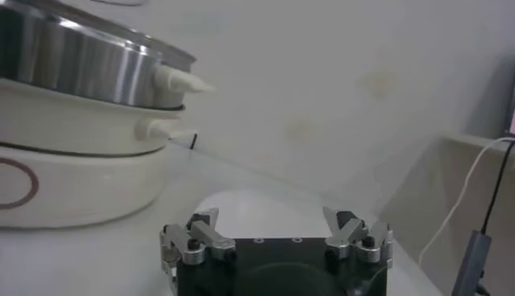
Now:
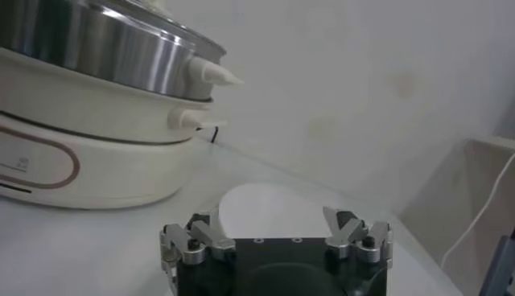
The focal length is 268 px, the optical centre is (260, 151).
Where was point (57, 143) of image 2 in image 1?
[14, 160]
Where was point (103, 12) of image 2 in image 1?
[60, 23]
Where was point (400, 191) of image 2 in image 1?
[378, 192]
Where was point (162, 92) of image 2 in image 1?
[130, 103]
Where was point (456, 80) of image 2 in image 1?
[427, 83]
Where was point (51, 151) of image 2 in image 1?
[6, 169]
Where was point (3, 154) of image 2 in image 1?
out of view
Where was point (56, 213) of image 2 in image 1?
[16, 233]
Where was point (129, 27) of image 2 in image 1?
[90, 38]
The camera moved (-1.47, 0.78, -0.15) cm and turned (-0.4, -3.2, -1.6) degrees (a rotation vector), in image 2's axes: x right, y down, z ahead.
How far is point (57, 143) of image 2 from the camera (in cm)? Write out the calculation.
In image 1: (14, 160)
Lens distortion: small
Corrected for the turn = (14, 160) rotated by (0.4, 3.2, 1.6) degrees = (40, 151)
Disparity in x = 40 − 57 = -17 px
Pixels from centre = 40 − 260 = -220 px
Depth = (focal length × move right − pixels from centre × move ahead) ÷ disparity = (268 × (-1.47) − (-220) × (-0.15)) ÷ (-17) = (-393.96 − 33) ÷ (-17) = -426.96 ÷ (-17) = 25.1 cm
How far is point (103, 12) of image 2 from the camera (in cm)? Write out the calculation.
In image 1: (60, 23)
Lens distortion: small
Corrected for the turn = (60, 23) rotated by (0.4, 3.2, 1.6) degrees = (85, 21)
Disparity in x = 85 − 103 = -18 px
Pixels from centre = 85 − 260 = -175 px
Depth = (focal length × move right − pixels from centre × move ahead) ÷ disparity = (268 × (-1.47) − (-175) × (-0.15)) ÷ (-18) = (-393.96 − 26.25) ÷ (-18) = -420.21 ÷ (-18) = 23.3 cm
